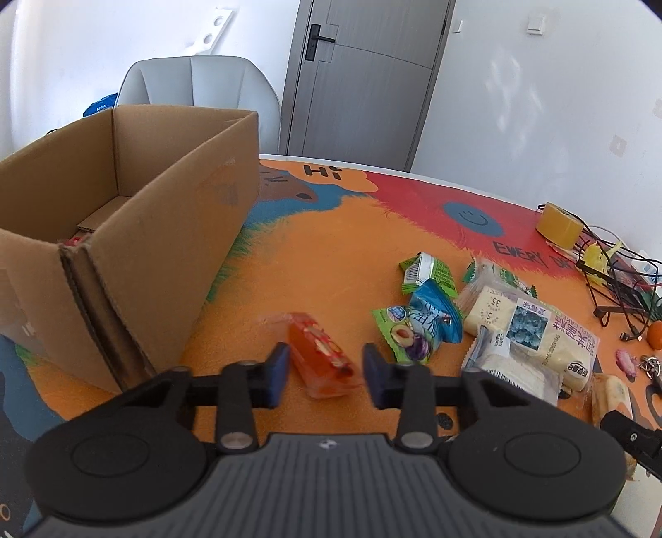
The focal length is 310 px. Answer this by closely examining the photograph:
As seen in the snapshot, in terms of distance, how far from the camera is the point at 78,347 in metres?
0.084

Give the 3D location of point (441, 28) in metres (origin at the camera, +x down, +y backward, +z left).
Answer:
(-1.463, -1.274, -0.674)

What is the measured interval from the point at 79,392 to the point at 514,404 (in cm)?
19.6

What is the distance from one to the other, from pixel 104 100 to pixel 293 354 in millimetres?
2014

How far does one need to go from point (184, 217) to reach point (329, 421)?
0.391 ft

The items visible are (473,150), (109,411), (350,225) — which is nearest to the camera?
(109,411)

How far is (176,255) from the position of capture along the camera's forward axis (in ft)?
0.400

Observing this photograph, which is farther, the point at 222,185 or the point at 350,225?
the point at 350,225

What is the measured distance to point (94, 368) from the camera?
92 millimetres

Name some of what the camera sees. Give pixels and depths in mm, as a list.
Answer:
- red snack (321, 356): 144 mm
- matt corrugated cardboard box (166, 232): 110 mm

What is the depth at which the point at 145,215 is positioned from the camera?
95 mm

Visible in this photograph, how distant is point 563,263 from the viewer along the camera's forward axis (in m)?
0.348

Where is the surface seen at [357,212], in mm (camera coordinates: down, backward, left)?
(-69, -324, -33)

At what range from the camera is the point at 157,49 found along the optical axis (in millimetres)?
1186

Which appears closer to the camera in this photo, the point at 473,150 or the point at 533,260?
the point at 533,260

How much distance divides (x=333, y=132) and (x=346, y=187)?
1.510m

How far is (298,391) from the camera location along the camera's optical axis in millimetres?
152

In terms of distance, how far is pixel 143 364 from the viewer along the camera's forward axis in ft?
0.346
